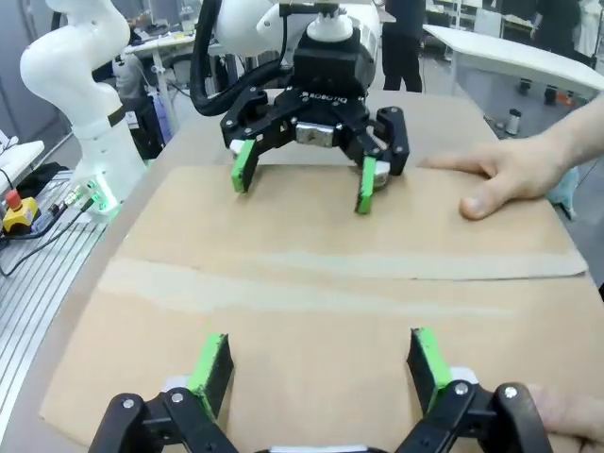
- How much distance separates the camera from the box located at [311, 264]?
- 7.8 in
- Estimate the distance from the camera to the surface at [49, 71].
- 16.9 in
- Pick the nearer of the surface at [359, 214] and the surface at [181, 305].
- the surface at [181, 305]
- Which of these two is further from the camera: the surface at [95, 41], the surface at [372, 248]?
- the surface at [95, 41]
- At what distance from the camera does the surface at [347, 131] appear?
- 9.9 in
